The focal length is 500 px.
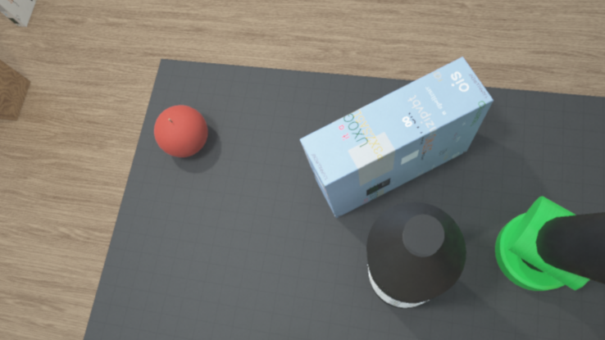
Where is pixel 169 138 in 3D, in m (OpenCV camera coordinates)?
(-0.188, -0.045, 0.700)

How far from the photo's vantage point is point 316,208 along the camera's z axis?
70.8cm

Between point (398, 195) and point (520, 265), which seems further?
point (398, 195)

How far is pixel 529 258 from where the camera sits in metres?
0.55

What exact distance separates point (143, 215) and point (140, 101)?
1216 millimetres

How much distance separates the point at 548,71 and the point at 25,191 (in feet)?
6.20

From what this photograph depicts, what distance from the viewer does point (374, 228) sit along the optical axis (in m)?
0.45

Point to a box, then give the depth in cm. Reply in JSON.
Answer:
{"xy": [398, 137], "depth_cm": 54.3}

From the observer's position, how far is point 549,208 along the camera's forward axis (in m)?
0.55

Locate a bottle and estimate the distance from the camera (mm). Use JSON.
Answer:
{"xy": [414, 254], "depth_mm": 380}

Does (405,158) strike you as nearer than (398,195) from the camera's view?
Yes

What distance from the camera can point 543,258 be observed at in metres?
0.53

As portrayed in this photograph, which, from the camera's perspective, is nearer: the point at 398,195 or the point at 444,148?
the point at 444,148

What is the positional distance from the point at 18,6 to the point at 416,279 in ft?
6.95

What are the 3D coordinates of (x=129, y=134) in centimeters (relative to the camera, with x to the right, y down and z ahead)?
(-63.4, -12.9, 181.9)

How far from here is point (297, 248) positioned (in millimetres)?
694

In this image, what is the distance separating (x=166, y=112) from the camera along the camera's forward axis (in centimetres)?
71.3

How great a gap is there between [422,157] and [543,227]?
0.16 metres

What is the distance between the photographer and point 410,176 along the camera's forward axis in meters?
0.68
